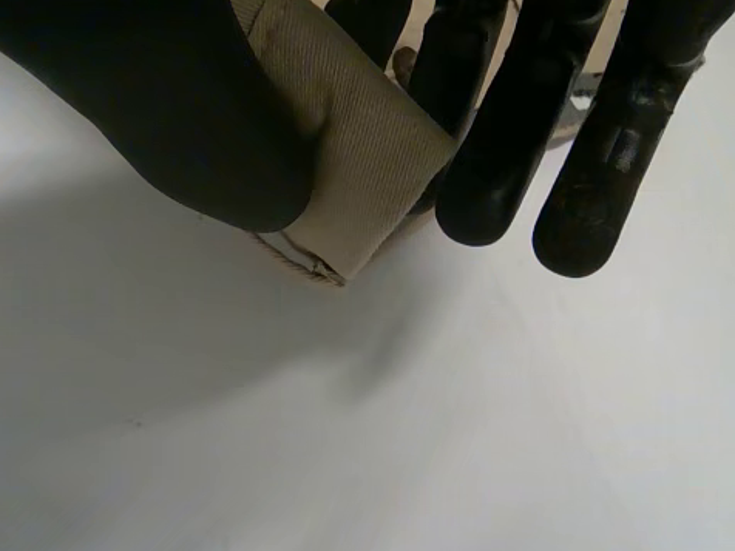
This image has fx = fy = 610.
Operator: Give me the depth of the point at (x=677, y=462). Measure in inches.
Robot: Depth: 9.9 inches.
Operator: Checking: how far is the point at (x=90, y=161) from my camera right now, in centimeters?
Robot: Roughly 16.2 centimeters from the viewpoint.
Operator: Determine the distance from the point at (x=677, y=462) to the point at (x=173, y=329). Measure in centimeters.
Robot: Straight line: 21.1 centimeters.
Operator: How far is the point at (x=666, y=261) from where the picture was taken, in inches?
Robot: It's 11.7 inches away.
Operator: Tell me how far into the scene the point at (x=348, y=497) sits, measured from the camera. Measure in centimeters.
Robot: Depth: 17.0 centimeters.
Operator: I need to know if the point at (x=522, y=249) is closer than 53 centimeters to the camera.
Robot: Yes.
